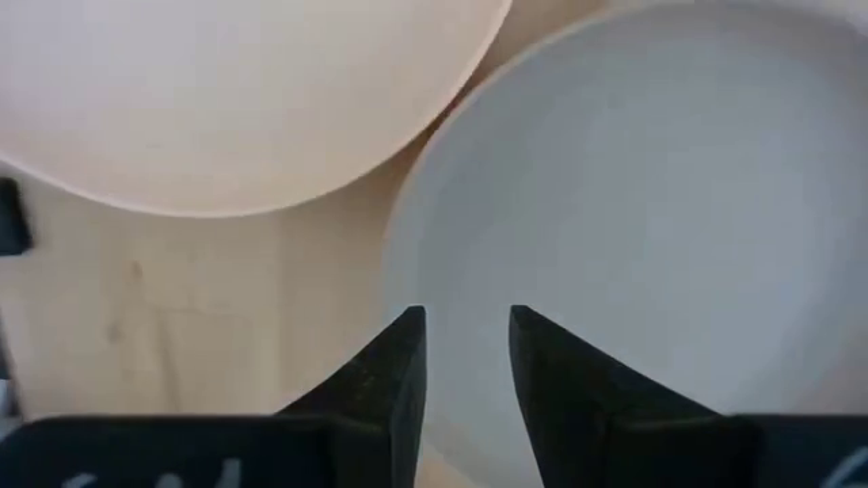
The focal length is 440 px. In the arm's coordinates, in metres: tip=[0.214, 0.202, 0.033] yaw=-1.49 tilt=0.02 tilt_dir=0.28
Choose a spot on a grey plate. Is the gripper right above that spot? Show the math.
Grey plate: pixel (634, 197)
Spot straight below the gripper: (462, 261)
Gap right in the image ≈ 0.056 m
Gap up in the image ≈ 0.022 m
Image right, in the arm's axes = (cos(yaw), sin(yaw)) = (cos(-1.49), sin(-1.49)) = (0.081, -0.997)
Image up, in the arm's axes = (-sin(yaw), cos(yaw)) = (0.997, 0.081)
Move = gap right · image right + gap up · image up = 0.056 · (0.081, -0.997) + 0.022 · (0.997, 0.081) = (0.026, -0.054) m
New position = tip + move = (0.214, 0.202) + (0.026, -0.054) = (0.240, 0.148) m
Distance to move = √(0.026² + (-0.054)²) = 0.060 m
Lined up (within 0.02 m)? 0.060 ≥ 0.02, so no
